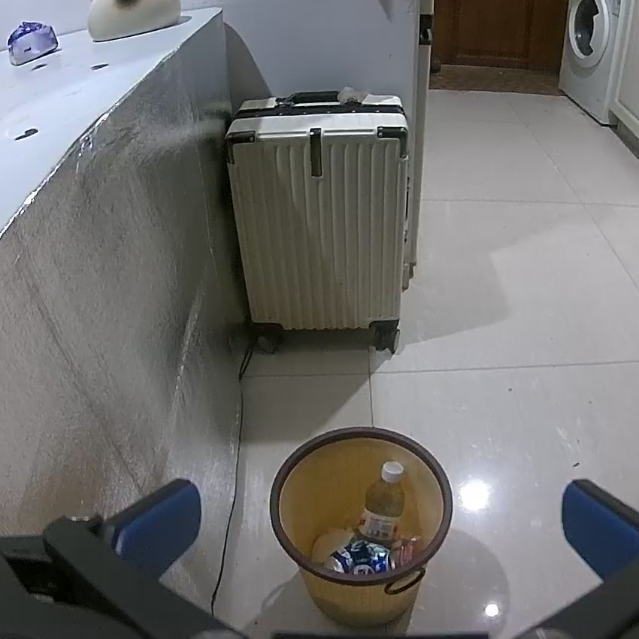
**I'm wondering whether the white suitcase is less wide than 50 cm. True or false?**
true

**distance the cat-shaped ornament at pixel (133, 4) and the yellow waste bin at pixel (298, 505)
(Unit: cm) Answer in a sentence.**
The distance from the cat-shaped ornament to the yellow waste bin is 88.7 cm.

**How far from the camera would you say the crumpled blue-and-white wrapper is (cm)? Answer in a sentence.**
Along the camera's viewing axis, the crumpled blue-and-white wrapper is 80.6 cm out.

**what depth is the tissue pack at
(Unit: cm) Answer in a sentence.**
From the look of it, the tissue pack is 75.4 cm from the camera.

